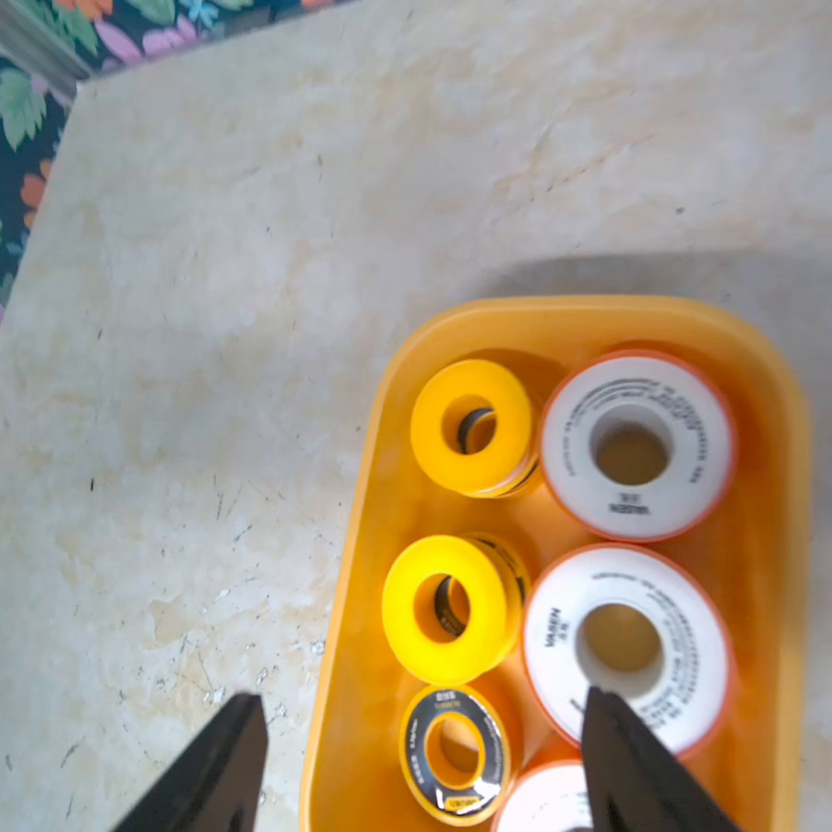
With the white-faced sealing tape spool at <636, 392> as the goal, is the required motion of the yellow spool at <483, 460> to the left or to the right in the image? right
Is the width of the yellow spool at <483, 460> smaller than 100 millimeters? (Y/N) Y
